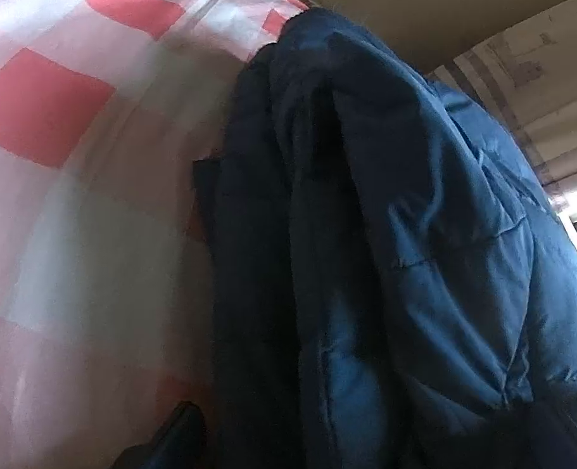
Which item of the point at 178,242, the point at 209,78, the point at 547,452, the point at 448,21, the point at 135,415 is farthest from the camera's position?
the point at 448,21

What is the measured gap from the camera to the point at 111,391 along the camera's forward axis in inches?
4.10

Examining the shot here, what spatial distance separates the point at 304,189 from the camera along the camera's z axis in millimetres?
118

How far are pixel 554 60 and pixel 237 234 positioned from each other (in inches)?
39.05

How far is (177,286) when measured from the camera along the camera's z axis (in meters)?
0.139

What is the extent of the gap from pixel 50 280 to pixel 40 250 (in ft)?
0.035

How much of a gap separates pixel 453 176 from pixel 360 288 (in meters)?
0.040

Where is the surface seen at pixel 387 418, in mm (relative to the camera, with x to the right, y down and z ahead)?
(25, 49, 94)

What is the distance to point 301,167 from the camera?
0.400 feet

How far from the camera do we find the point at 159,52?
0.193m

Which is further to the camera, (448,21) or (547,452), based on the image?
(448,21)

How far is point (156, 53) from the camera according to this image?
7.53 inches

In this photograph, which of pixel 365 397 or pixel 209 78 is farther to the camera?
pixel 209 78

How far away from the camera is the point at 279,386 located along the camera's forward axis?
0.114m

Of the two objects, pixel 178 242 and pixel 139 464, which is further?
pixel 178 242

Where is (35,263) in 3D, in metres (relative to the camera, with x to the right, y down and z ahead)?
(-0.082, 0.005, 0.105)

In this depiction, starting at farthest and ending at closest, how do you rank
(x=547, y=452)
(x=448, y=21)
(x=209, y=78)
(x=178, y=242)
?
(x=448, y=21) → (x=209, y=78) → (x=178, y=242) → (x=547, y=452)

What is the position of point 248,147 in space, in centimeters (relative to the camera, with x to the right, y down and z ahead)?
(-1.7, -3.6, 15.9)

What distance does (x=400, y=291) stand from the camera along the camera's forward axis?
3.70 inches

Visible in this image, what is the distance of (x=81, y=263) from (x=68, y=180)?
32 millimetres

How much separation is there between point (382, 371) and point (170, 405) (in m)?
0.069

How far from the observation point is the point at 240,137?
165mm
